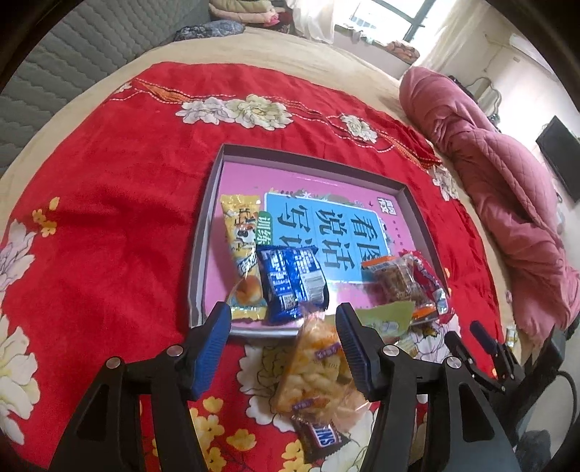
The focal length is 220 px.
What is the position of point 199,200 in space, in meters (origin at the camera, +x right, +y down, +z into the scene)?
(-0.095, -0.053, 0.232)

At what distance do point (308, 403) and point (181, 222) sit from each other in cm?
20.1

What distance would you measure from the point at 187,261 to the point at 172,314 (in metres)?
0.053

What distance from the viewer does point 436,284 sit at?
0.232 meters

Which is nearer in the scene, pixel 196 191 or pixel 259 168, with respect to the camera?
pixel 196 191

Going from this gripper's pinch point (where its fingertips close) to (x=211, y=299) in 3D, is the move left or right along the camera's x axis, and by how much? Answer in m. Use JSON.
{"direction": "left", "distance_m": 0.065}

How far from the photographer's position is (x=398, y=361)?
66 mm

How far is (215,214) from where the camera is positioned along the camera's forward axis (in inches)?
9.15

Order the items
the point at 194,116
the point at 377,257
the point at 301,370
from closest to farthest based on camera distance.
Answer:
the point at 301,370, the point at 377,257, the point at 194,116

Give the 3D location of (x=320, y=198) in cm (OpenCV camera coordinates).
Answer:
(4.6, -6.7, 29.0)

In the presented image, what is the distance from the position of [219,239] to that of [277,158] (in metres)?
0.141

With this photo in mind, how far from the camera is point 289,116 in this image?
0.362 metres

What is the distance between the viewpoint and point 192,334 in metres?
0.082

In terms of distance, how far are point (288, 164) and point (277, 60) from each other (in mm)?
619

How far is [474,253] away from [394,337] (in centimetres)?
38.2

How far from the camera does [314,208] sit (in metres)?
0.278

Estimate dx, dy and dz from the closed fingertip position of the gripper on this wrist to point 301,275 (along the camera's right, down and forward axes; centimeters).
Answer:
(1.5, -1.1, 7.0)

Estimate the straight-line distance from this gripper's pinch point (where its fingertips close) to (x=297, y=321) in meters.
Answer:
0.072

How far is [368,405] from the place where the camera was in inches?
6.43

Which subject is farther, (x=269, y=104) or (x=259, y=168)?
(x=269, y=104)

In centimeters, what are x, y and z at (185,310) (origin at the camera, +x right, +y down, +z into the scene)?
(-8.8, 5.4, 17.8)

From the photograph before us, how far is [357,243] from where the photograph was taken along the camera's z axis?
271 millimetres

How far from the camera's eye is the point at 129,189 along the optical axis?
0.639 feet

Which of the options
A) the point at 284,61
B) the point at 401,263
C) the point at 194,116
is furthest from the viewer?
the point at 284,61

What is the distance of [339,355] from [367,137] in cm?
44.7

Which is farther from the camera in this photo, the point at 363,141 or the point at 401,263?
the point at 363,141

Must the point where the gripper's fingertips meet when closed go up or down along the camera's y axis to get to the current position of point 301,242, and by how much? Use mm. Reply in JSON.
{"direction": "up", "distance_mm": 42}
